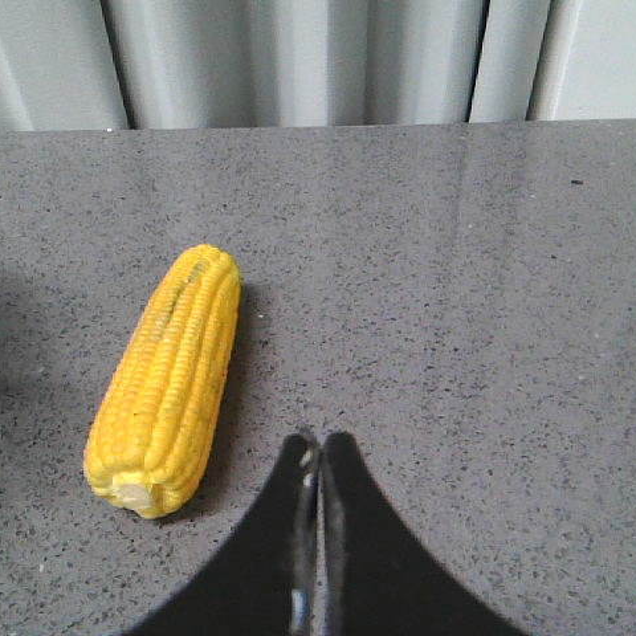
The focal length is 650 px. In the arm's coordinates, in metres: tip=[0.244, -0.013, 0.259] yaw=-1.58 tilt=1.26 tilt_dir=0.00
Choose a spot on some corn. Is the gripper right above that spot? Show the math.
Corn: at (147, 449)
Going straight down, the gripper lands: below the picture
Offset right in the picture ~ -0.069 m
Offset up in the picture ~ 0.091 m
Picture right, in the arm's axes = (cos(yaw), sin(yaw)) = (cos(-1.58), sin(-1.58)) = (-0.009, -1.000)
Picture up, in the arm's axes = (-sin(yaw), cos(yaw)) = (1.000, -0.009)
Move = offset right * picture right + offset up * picture up = -0.069 * (-0.009, -1.000) + 0.091 * (1.000, -0.009) = (0.092, 0.068) m
Target = tip + move = (0.244, -0.013) + (0.092, 0.068) = (0.336, 0.055) m
Distance to move = sqrt(0.092**2 + 0.068**2) = 0.114 m
Lined up (within 0.02 m)? 0.114 >= 0.02, so no
